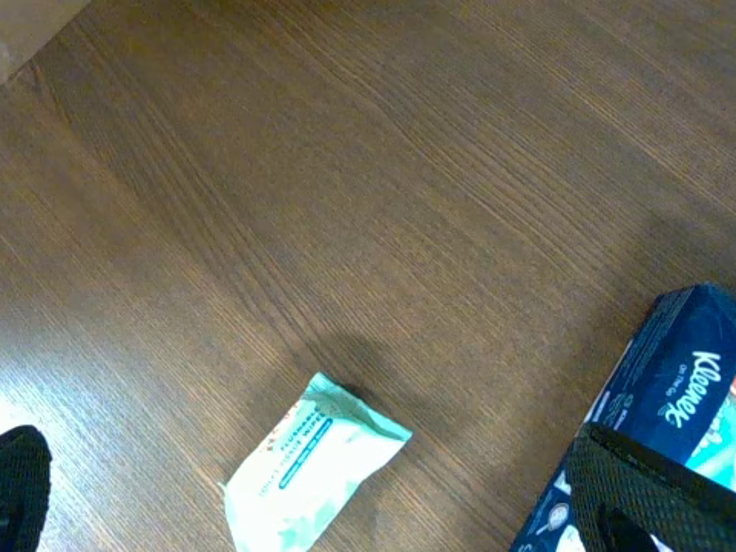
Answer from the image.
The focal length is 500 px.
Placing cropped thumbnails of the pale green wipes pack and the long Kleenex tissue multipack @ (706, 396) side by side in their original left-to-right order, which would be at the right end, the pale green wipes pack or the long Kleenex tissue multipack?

the long Kleenex tissue multipack

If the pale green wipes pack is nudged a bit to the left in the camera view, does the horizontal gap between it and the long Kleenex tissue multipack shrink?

no

